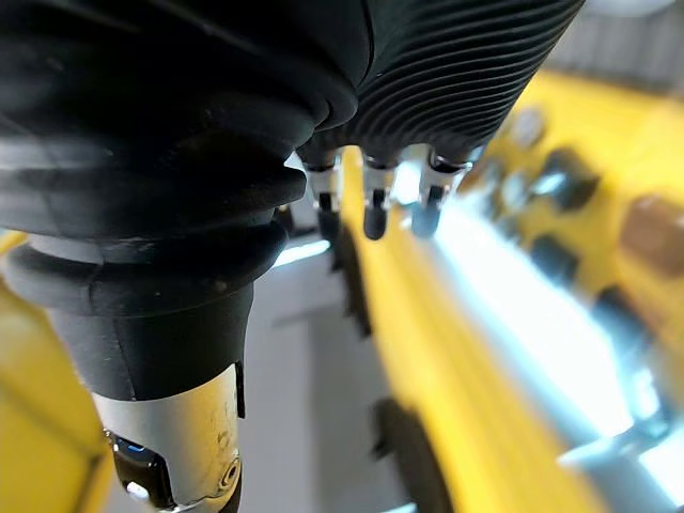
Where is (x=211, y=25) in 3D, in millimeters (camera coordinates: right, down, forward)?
(-15, -30, 39)

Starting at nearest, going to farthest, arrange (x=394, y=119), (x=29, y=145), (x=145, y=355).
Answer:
(x=29, y=145)
(x=145, y=355)
(x=394, y=119)

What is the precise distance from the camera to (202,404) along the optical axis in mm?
74

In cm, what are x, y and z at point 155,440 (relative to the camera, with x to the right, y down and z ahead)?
(-4.1, 3.8, 7.3)

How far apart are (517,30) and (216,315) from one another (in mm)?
83

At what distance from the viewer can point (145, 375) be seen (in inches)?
2.55

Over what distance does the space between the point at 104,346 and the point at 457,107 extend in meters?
0.098

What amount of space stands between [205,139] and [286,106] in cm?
1.5

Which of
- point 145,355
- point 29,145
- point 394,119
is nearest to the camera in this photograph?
point 29,145

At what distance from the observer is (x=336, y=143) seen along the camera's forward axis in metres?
0.108

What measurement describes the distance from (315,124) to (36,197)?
4.8 cm

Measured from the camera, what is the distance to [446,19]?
6.1 centimetres

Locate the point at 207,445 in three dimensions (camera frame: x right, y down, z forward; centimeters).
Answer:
(-3.2, 4.3, 8.0)

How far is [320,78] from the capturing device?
54 millimetres

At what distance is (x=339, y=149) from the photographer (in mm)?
118

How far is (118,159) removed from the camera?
45 mm

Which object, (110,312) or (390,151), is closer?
(110,312)

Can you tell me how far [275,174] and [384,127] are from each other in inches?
1.87

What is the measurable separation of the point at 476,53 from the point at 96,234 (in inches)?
3.11

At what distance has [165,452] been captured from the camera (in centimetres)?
7.5

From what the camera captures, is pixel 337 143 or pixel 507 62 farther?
pixel 337 143

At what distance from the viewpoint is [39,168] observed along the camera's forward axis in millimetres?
44
